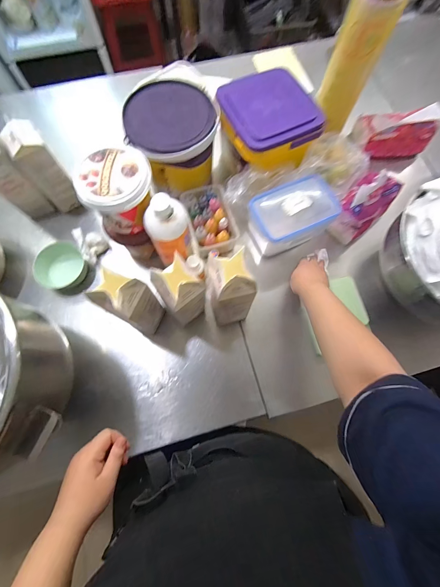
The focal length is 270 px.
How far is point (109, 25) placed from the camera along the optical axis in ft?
4.94

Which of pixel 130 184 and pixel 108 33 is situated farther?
pixel 108 33

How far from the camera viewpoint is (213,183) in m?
0.82

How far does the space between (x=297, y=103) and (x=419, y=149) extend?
1.334 feet

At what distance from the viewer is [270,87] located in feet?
2.12

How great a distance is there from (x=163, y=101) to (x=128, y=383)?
63.8 cm

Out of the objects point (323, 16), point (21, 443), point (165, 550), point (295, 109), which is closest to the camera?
point (165, 550)

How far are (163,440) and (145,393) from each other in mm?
105

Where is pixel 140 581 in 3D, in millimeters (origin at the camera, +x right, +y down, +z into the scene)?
(-65, 233, 219)

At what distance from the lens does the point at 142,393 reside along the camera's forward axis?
2.006 ft

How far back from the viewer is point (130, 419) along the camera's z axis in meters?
0.60

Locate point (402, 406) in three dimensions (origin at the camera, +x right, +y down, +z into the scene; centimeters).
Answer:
(20.3, 12.5, 30.1)

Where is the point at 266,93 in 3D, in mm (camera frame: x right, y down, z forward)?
(109, -471, 639)

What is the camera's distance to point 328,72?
68.2cm

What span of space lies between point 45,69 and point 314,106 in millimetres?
1722

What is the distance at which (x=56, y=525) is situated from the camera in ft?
1.09

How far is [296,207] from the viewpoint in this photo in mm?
623

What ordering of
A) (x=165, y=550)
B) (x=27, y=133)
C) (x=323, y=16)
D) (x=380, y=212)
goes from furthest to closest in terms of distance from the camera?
(x=323, y=16), (x=380, y=212), (x=27, y=133), (x=165, y=550)

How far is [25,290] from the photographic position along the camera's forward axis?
0.65 meters

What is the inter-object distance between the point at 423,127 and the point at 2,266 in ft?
3.71

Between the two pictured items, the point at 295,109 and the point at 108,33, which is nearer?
the point at 295,109

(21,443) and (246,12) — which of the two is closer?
(21,443)

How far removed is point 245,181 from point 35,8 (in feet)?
5.65
